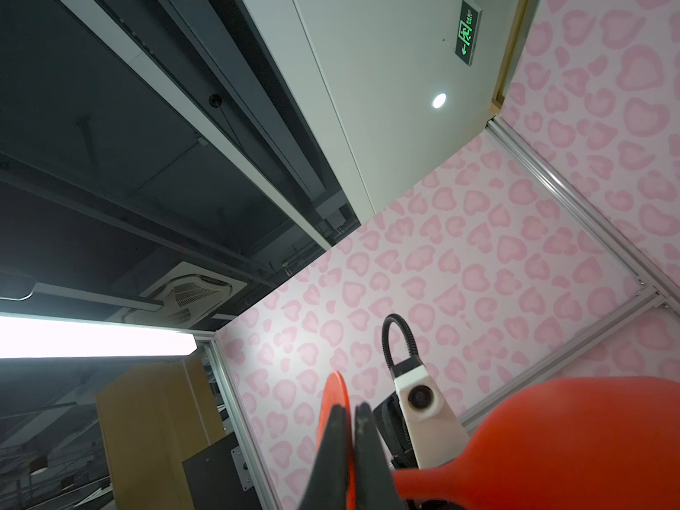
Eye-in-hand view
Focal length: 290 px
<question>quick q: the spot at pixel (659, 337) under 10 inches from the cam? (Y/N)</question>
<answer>N</answer>
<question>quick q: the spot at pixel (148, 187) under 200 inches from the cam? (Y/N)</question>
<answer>Y</answer>
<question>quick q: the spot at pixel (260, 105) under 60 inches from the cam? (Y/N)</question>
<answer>N</answer>
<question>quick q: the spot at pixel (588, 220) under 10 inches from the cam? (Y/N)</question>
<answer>N</answer>
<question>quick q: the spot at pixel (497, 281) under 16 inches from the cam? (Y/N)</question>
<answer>N</answer>
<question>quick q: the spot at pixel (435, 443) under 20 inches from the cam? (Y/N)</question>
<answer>Y</answer>
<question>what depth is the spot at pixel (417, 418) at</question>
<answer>Approximately 9.3 inches.</answer>
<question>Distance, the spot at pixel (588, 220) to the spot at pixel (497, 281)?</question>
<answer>Best guess: 9.8 inches.</answer>
